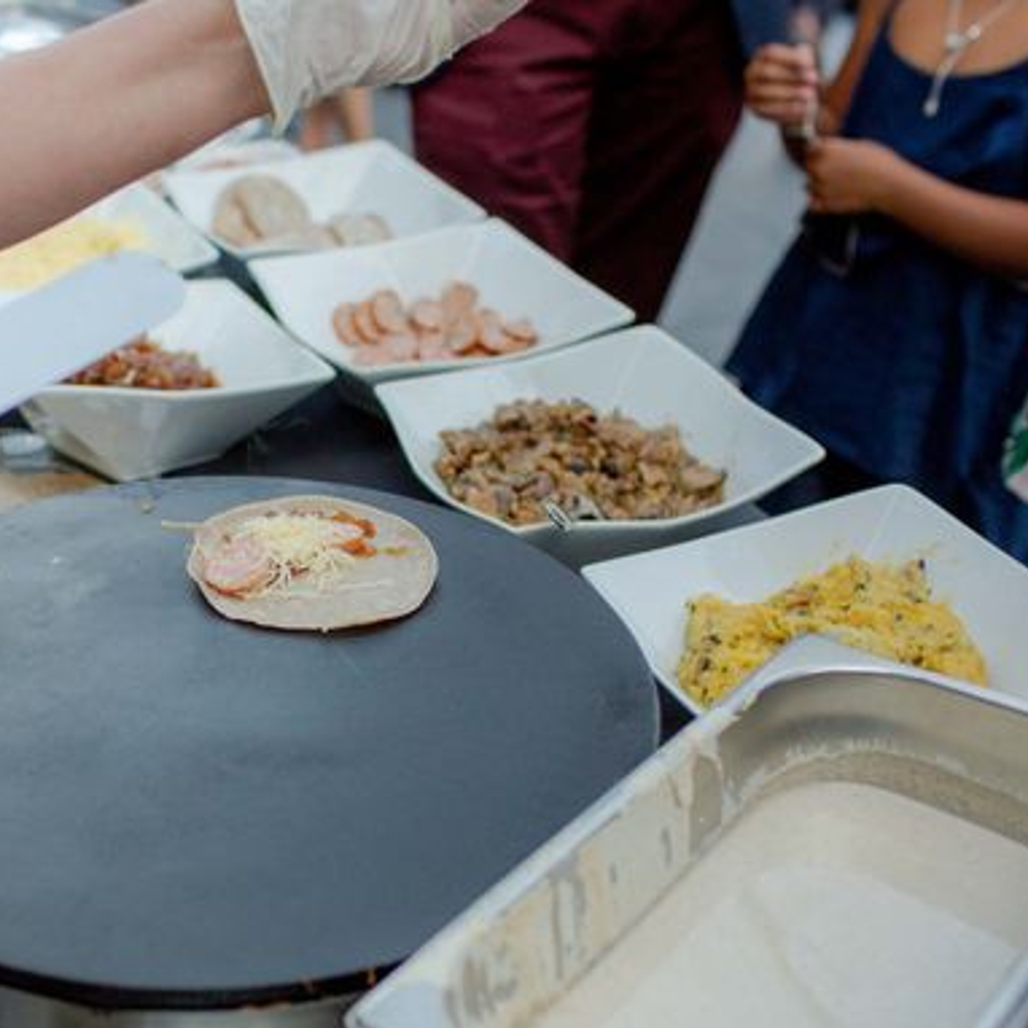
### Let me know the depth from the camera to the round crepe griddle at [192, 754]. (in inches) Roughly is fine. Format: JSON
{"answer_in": 42}

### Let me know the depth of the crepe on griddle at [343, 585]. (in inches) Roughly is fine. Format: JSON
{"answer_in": 47}

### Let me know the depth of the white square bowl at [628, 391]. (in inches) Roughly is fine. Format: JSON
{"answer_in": 63}

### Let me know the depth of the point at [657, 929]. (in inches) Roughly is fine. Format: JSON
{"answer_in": 39}

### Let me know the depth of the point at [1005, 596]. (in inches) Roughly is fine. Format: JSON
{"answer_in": 52}

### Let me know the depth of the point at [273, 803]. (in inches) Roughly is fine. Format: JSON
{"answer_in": 41}

